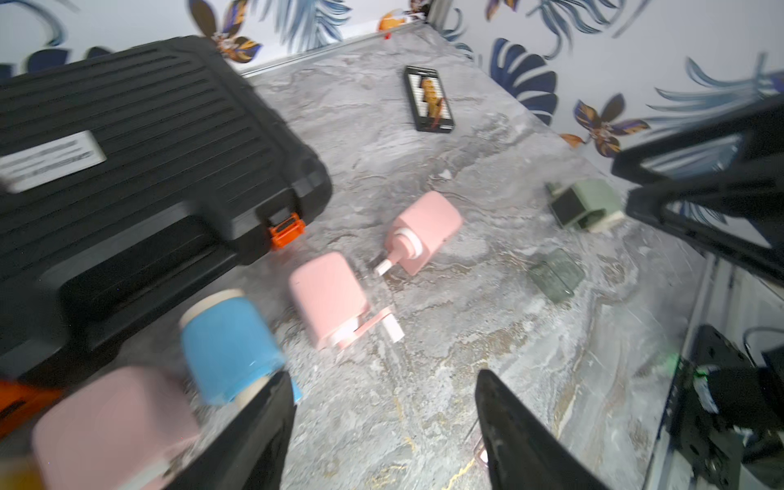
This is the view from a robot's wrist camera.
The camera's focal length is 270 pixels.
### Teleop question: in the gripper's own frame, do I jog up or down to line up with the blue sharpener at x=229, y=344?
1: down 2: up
1

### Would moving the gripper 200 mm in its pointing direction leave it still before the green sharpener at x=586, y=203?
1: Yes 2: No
1

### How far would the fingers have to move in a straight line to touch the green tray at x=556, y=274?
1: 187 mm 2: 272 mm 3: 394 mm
3

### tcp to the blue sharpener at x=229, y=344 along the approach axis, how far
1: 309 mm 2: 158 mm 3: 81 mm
3

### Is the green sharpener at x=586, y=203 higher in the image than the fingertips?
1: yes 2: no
1

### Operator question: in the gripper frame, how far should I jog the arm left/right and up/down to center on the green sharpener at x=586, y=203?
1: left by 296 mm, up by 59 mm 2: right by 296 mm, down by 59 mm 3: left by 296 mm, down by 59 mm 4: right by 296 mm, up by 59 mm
2

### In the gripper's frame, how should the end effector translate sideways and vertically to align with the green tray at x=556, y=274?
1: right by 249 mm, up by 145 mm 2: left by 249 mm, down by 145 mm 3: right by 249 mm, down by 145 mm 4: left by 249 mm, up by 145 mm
3

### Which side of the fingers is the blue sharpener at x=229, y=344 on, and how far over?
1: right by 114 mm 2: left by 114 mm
2

